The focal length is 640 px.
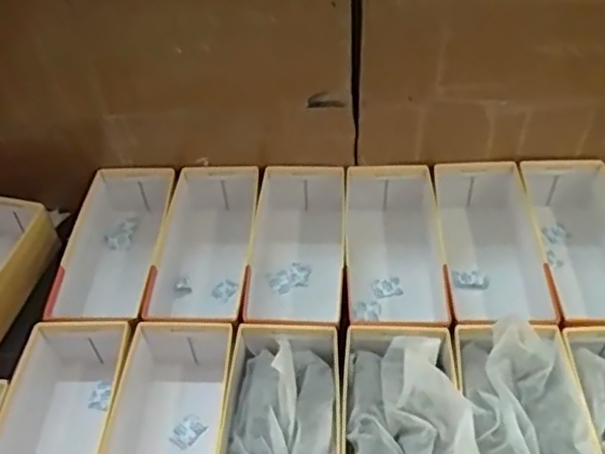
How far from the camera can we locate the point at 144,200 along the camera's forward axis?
106.6cm

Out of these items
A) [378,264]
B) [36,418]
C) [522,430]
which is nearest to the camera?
[522,430]

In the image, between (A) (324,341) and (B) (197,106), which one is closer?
(A) (324,341)

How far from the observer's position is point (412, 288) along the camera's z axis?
930 mm

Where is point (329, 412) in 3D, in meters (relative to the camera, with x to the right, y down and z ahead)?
(0.030, 0.205, 0.718)

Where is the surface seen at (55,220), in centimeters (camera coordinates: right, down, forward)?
(-42.8, -1.1, 110.1)

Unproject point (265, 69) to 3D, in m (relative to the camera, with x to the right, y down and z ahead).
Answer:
(-0.053, -0.225, 0.912)

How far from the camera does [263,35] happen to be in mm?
828

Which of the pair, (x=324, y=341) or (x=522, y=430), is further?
(x=324, y=341)

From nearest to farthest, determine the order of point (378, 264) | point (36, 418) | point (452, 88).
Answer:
point (36, 418)
point (452, 88)
point (378, 264)

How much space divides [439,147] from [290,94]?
238mm

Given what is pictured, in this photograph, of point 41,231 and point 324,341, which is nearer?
point 324,341

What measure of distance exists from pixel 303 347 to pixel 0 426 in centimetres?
37.5

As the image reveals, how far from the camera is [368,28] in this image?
31.49 inches

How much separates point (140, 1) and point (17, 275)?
0.480 meters

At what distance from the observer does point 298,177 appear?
0.991 m

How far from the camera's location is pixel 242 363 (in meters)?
0.807

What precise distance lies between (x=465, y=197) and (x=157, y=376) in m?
0.547

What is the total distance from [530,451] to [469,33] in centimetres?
49.3

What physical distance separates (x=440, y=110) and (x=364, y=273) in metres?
0.258

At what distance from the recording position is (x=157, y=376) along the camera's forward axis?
86.8 cm

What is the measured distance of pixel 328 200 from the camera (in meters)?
1.013

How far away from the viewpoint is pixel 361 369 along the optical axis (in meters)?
0.761
